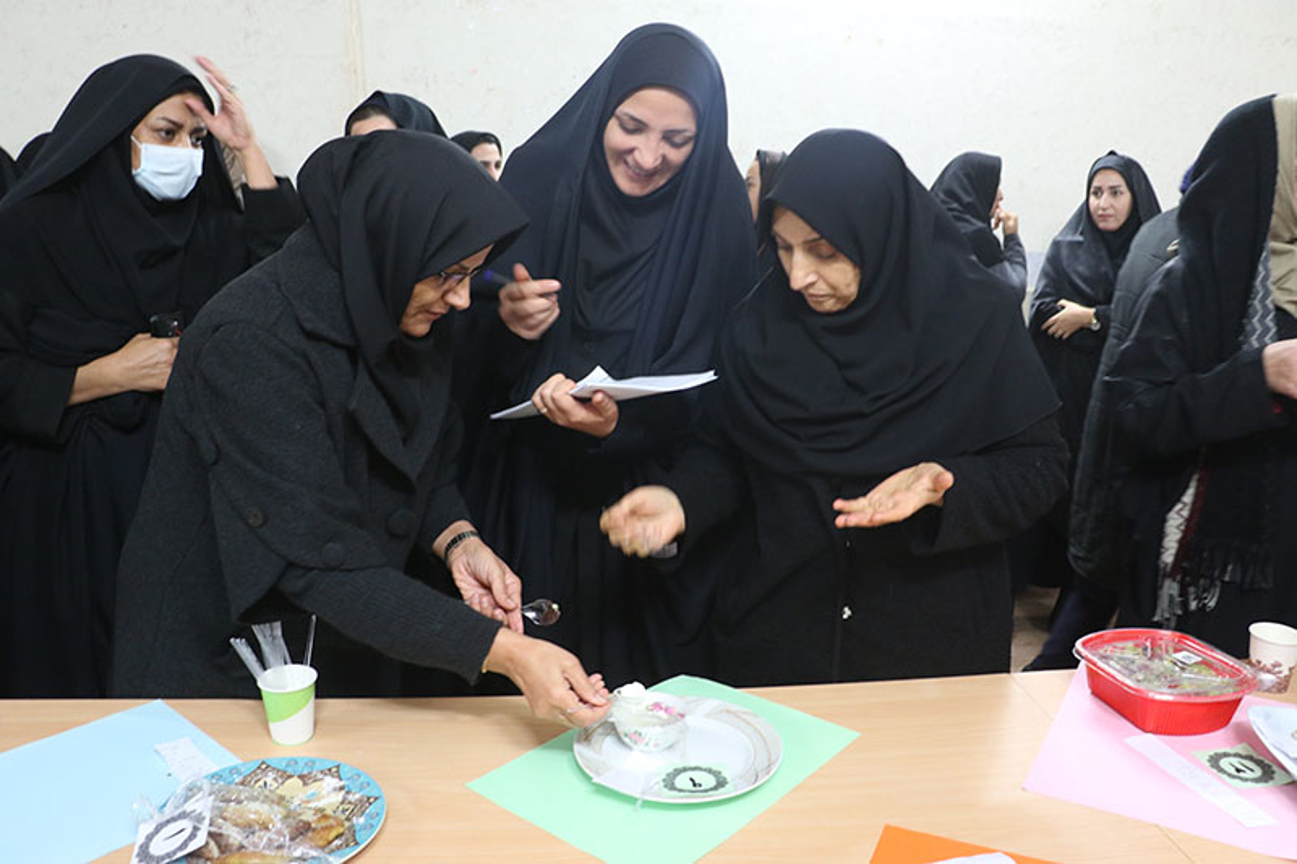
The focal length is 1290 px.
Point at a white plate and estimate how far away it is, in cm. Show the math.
Position in the image: (691, 762)
Edge pixels: (577, 764), (782, 748)
Span in pixels = √((782 − 577)² + (764 − 748)²) = 206 px
Actual span ≈ 22.9 cm
Depth = focal length × actual span / span in pixels = 1290 × 22.9 / 206 = 143.4 cm
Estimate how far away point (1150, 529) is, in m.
2.201
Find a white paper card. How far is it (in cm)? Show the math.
Position in the image: (618, 389)
Edge pixels: (492, 415), (715, 373)
Span in pixels = √((715 − 492)² + (415 − 373)²) = 227 px
Actual span ≈ 31.0 cm
Depth = focal length × actual span / span in pixels = 1290 × 31.0 / 227 = 176.2 cm
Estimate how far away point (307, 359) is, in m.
1.529
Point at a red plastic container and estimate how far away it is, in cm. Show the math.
Position in the image: (1164, 680)
Edge pixels: (1077, 655), (1242, 699)
Span in pixels = √((1242 − 1077)² + (699 − 655)²) = 171 px
Actual span ≈ 20.6 cm
Depth = focal length × actual span / span in pixels = 1290 × 20.6 / 171 = 155.4 cm
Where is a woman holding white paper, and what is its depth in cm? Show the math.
Position in the image: (623, 316)
Edge pixels: (569, 647), (652, 25)
Span in pixels = √((652 − 569)² + (647 − 25)²) = 628 px
Actual span ≈ 98.8 cm
Depth = focal length × actual span / span in pixels = 1290 × 98.8 / 628 = 202.9 cm
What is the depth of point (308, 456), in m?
1.497
